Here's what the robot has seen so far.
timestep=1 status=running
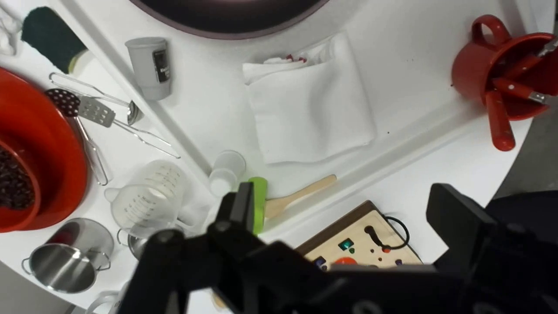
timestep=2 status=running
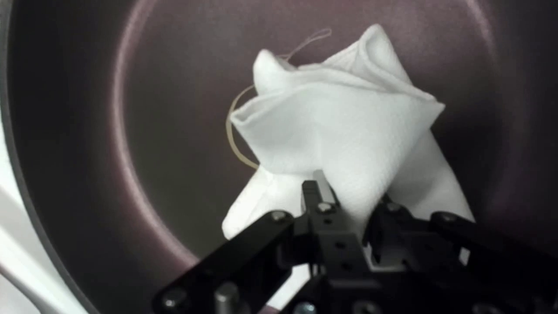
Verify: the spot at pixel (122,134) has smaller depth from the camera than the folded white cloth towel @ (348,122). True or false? False.
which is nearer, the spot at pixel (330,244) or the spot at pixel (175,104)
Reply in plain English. The spot at pixel (330,244) is closest.
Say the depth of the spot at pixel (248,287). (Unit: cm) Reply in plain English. I'd estimate 10.1 cm.
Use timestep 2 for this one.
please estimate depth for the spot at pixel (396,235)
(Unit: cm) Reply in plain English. The spot at pixel (396,235) sits about 10.9 cm away.
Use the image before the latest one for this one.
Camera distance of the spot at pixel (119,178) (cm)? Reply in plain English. Approximately 47.9 cm.
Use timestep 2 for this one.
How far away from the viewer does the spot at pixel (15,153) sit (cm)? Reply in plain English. 20.2 cm or so.
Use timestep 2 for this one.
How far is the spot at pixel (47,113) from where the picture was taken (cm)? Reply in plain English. Roughly 21.7 cm from the viewpoint.
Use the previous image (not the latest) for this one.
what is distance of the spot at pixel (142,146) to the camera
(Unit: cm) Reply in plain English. 45.7 cm, roughly.
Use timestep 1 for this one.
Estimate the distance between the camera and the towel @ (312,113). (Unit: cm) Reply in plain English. Roughly 38.6 cm from the viewpoint.
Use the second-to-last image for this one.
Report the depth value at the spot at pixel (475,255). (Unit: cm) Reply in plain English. I'd say 12.2 cm.
